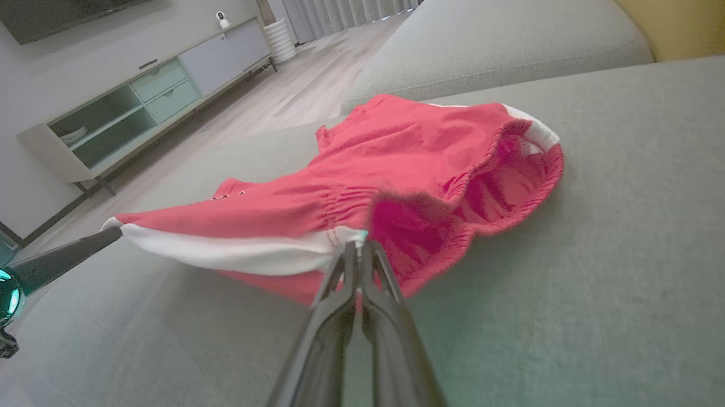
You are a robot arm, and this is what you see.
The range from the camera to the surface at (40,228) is 1.70m.
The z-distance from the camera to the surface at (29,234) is 1.65m.
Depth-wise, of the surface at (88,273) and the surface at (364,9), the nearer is the surface at (88,273).
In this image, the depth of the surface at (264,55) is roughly 3.00m.
